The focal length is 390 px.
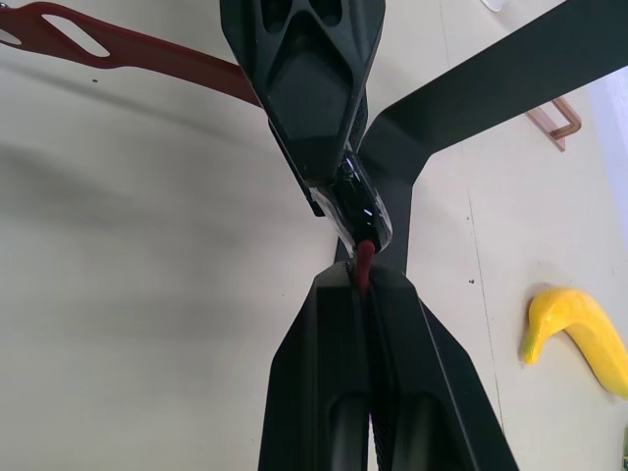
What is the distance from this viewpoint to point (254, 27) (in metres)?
0.068

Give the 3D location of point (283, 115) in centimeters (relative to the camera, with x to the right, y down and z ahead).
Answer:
(-0.6, -2.1, 7.0)

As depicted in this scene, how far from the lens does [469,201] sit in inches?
12.17

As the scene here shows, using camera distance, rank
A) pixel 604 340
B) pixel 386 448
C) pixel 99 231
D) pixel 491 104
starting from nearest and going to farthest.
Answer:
1. pixel 386 448
2. pixel 99 231
3. pixel 491 104
4. pixel 604 340

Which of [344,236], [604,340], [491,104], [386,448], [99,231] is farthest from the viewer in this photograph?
[604,340]

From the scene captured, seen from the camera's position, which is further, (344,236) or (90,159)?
(90,159)

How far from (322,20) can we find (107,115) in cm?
12.5

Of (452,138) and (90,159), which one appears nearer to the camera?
(90,159)

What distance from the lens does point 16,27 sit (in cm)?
10.4

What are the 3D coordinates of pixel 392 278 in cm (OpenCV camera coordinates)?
(1.6, 0.9, 7.7)

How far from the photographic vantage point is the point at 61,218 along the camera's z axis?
14.0 cm

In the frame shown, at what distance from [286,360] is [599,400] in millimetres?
441

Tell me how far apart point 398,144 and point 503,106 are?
0.215ft

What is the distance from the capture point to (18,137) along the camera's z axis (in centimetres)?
13.8

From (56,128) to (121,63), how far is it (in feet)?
0.191

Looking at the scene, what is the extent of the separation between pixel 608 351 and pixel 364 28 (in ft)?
1.399

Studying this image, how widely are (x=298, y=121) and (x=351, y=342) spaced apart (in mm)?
40

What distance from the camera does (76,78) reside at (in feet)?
0.505

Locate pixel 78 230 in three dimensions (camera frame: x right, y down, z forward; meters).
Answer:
(-0.088, -0.001, 0.142)

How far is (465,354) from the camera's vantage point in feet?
0.215

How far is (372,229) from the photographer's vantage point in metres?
0.079

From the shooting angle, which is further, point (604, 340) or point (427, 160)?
point (604, 340)

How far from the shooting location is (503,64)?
0.642 feet
